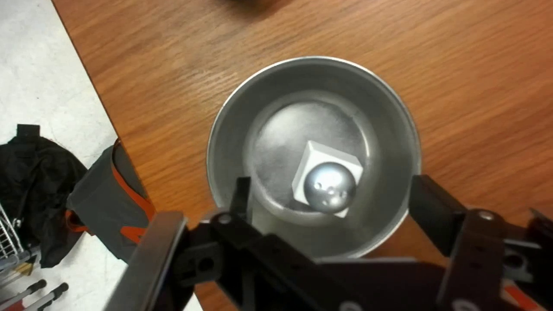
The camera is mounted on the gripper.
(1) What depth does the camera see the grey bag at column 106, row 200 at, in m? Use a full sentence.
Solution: Relative to the camera, the grey bag at column 106, row 200 sits at a depth of 0.920 m.
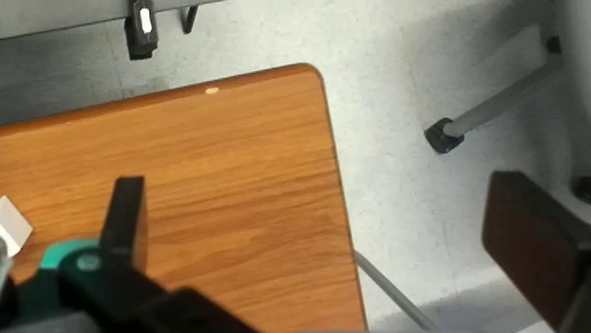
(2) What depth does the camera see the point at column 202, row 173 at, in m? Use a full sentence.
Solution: Relative to the camera, the point at column 202, row 173 sits at a depth of 0.500 m.
